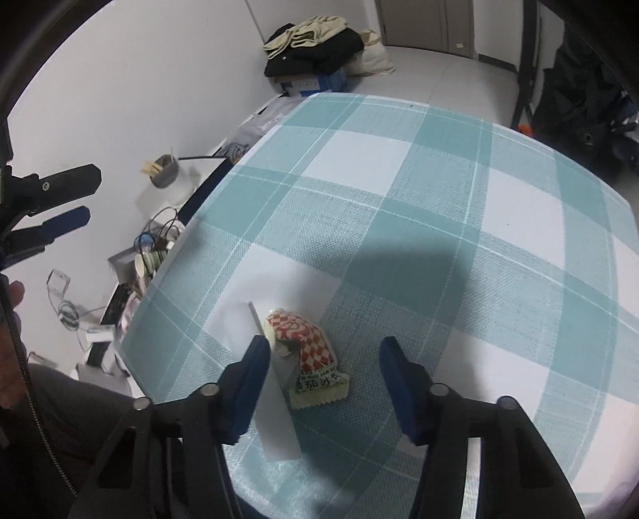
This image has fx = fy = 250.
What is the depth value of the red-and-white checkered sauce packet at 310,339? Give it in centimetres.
12.3 cm, roughly.
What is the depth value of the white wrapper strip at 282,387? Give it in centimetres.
12.9 cm, roughly.
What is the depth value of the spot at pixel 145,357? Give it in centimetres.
15.7 cm, roughly.
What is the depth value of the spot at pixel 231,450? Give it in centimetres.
11.8 cm, roughly.
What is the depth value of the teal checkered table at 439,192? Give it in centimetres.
15.9 cm, roughly.
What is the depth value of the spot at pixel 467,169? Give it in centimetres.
16.1 cm, roughly.
